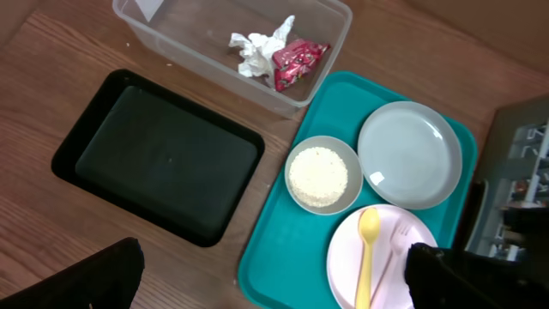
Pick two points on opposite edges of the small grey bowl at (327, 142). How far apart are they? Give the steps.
Physical span ≈ 12.3 cm
Opposite edges: (313, 136), (333, 214)
Span in pixels = √((333 - 313)² + (214 - 136)²) = 81 px
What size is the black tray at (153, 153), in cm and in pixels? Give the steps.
Physical span ≈ 27.2 cm
Opposite edges: (80, 117), (241, 196)
Span in pixels = √((241 - 80)² + (196 - 117)²) = 179 px
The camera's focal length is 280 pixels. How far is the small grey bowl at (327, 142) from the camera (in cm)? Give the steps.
Depth = focal length · physical span / span in pixels = 280 · 12.3 / 81 = 42.5 cm
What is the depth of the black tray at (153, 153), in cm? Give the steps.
Depth = focal length · physical span / span in pixels = 280 · 27.2 / 179 = 42.5 cm
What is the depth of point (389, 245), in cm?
45.0
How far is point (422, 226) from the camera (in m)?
0.445
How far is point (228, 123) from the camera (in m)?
0.445
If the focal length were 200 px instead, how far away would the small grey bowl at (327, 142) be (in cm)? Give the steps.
Depth = focal length · physical span / span in pixels = 200 · 12.3 / 81 = 30.4 cm
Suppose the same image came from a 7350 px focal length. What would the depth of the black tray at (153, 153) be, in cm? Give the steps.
Depth = focal length · physical span / span in pixels = 7350 · 27.2 / 179 = 1116.9 cm
